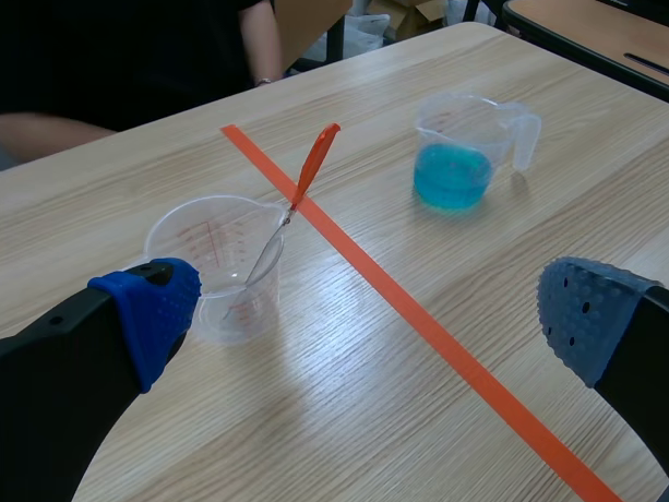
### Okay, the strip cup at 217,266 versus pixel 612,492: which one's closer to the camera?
pixel 612,492

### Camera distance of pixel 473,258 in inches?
15.9 inches

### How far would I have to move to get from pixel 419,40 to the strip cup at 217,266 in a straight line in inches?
21.7 inches

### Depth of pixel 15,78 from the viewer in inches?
22.1 inches

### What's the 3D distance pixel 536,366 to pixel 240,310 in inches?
9.1 inches

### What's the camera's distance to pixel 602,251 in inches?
16.3 inches

